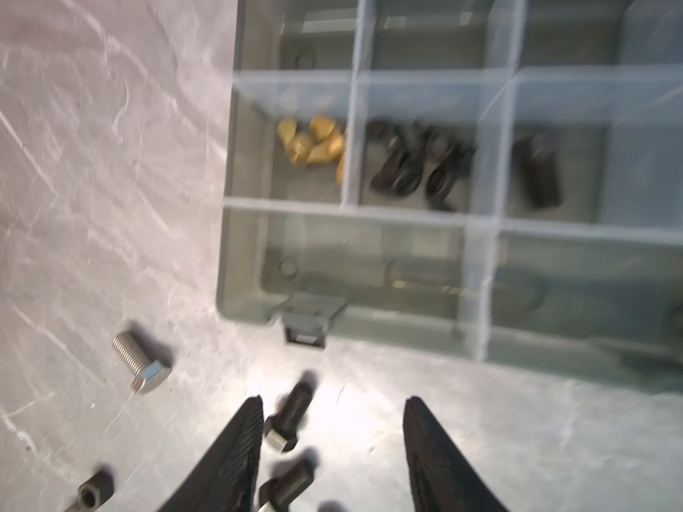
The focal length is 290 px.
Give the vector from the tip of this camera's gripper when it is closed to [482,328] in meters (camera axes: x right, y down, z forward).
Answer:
(0.071, -0.016, 0.045)

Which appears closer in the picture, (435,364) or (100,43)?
(435,364)

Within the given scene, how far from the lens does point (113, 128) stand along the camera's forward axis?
23.9 cm

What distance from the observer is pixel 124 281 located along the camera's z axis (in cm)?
24.3

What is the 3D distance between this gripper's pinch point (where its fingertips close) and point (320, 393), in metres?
0.129

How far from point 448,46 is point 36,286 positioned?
39.7cm

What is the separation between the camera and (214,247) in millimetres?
226

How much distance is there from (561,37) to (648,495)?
0.261 meters

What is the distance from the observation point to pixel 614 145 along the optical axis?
6.60 inches

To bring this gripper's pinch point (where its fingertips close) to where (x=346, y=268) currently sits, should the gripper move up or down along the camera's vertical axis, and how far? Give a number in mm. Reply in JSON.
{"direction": "up", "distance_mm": 40}

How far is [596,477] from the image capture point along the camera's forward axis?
0.185 m

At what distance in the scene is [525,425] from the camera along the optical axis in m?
0.191

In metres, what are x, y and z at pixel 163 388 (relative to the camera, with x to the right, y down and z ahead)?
(-0.151, 0.105, 0.241)

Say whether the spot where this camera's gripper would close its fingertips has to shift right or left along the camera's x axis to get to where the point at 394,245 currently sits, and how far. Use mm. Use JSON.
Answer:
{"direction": "right", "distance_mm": 40}

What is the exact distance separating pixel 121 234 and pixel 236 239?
5.41 inches

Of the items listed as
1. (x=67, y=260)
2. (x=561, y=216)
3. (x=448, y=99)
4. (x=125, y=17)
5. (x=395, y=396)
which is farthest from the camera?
(x=67, y=260)

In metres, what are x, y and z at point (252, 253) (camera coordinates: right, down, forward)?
(-0.065, -0.002, 0.205)

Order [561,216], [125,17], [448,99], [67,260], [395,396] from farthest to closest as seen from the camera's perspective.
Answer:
1. [67,260]
2. [125,17]
3. [395,396]
4. [561,216]
5. [448,99]

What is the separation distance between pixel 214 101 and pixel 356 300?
18.1 cm

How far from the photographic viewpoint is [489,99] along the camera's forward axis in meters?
0.149

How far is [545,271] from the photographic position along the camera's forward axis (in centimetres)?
18.2

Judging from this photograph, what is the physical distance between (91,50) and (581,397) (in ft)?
1.467

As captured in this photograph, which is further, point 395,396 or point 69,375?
point 69,375

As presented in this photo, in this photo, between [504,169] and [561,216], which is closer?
[504,169]

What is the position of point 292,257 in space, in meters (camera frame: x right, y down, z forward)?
(-0.037, 0.001, 0.212)

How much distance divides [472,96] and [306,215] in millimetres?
122

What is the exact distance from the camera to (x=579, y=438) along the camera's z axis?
7.29 inches
